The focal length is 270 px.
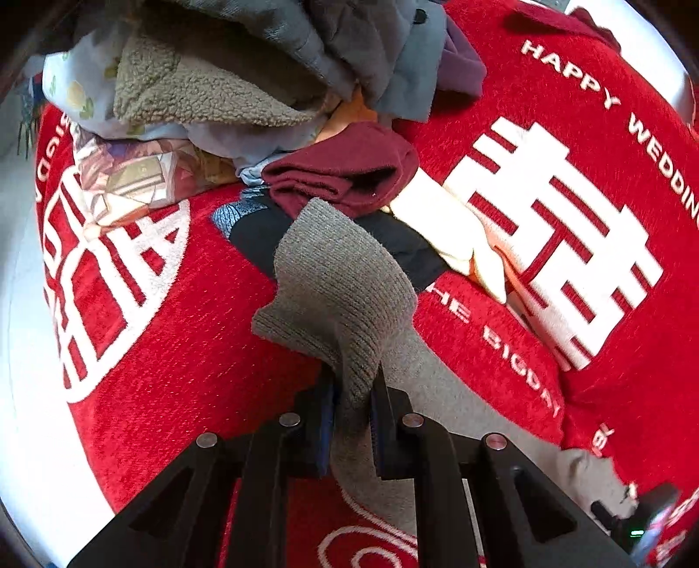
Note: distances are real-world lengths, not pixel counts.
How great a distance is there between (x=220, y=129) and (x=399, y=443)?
0.841 feet

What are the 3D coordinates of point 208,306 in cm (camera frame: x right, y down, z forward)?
(-9.8, 0.6, 16.8)

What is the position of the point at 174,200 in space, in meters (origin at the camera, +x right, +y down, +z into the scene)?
(-0.171, -0.095, 0.209)

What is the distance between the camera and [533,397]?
0.792ft

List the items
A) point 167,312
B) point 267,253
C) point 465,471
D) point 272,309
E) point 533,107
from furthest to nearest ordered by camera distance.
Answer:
point 533,107 > point 267,253 > point 167,312 > point 272,309 > point 465,471

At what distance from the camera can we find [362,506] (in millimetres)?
120

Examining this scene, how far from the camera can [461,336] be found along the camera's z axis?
25.3 centimetres

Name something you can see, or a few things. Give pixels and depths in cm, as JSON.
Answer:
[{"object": "grey sweater", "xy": [345, 302], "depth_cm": 10.1}]

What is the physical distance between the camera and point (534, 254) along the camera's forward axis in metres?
0.306

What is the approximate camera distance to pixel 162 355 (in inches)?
5.37

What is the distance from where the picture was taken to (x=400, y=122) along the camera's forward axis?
36.8cm

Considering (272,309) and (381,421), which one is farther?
(272,309)

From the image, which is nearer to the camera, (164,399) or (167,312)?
(164,399)

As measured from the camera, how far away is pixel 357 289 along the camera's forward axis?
0.101m

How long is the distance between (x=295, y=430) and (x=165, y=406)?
105mm

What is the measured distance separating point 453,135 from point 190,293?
0.396 metres

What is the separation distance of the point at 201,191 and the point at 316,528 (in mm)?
302

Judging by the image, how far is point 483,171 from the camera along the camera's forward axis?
31.9 centimetres
